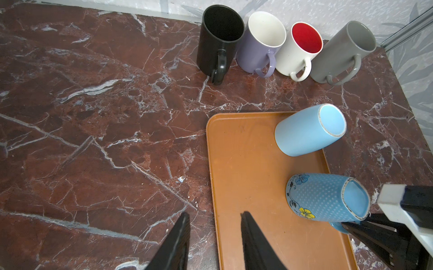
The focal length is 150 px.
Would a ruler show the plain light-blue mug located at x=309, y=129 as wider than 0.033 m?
yes
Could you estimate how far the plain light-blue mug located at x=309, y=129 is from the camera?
0.264 m
